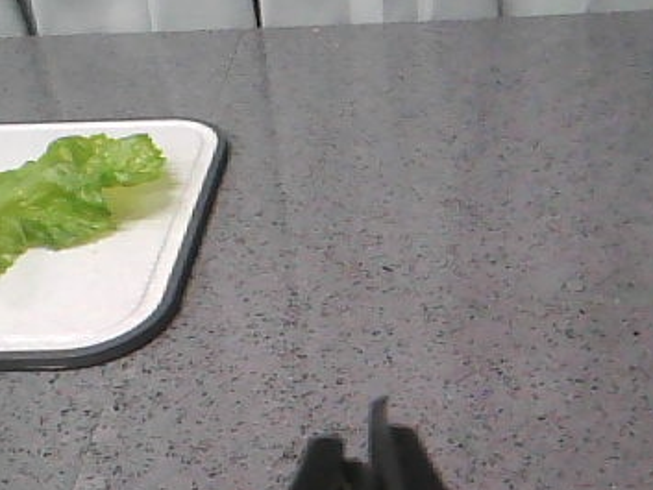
the lettuce near (x=28, y=202) further than 0.3 m from cam
Reply YES or NO.
YES
Distance of pixel (x=346, y=413) from the lens? Tell me briefly.
0.383 m.
Camera distance of pixel (x=566, y=409)? Tell me briefly.
0.375 m.
I need to know which of pixel (x=124, y=196) and pixel (x=524, y=344) is farther from the camera. Tell me briefly.
Pixel (x=124, y=196), by depth.
depth of pixel (x=269, y=200)
Tell me briefly.
Maybe 0.536 m.
Estimate the distance that separates pixel (x=524, y=344) and the lettuce near (x=28, y=202). Tell me briefly.
Around 0.280 m, point to point.
Estimate the distance from the camera to pixel (x=572, y=110). Tell me briefly.
Somewhere near 0.607 m.
In this picture, how far from the camera is pixel (x=552, y=158)? Tell me briefly.
0.553 m from the camera.
